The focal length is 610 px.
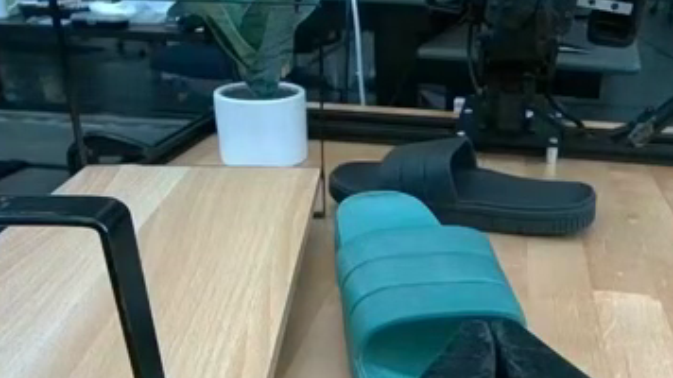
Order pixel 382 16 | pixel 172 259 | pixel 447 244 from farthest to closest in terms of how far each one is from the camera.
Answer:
pixel 382 16 → pixel 172 259 → pixel 447 244

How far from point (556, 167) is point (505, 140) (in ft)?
0.236

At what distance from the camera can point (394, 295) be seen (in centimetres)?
32.6

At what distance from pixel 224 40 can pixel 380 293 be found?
0.415 metres

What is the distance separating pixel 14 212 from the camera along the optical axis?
12.8cm

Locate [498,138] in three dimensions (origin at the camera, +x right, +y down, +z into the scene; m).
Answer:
(0.194, -0.060, 0.720)

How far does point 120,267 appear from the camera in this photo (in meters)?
0.130

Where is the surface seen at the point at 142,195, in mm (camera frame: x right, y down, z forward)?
(-146, 6, 501)

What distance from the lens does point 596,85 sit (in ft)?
3.073

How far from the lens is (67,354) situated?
315 mm

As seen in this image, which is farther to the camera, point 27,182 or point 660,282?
point 27,182

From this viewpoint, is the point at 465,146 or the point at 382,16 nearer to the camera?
the point at 465,146

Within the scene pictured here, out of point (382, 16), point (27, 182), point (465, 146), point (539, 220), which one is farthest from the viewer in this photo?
point (27, 182)

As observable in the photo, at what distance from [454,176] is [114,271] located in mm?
457

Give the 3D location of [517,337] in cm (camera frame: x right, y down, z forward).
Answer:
(2.8, 2.3, 9.2)

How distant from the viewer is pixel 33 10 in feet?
8.189

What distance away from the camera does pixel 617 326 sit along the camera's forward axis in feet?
1.250

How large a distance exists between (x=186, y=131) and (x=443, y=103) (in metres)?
0.483

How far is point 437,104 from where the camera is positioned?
1.070 meters

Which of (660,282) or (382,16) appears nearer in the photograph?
(660,282)

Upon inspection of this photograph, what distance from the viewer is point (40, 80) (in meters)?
3.744

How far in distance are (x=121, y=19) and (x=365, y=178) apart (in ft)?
5.971

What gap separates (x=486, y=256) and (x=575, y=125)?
1.488 ft
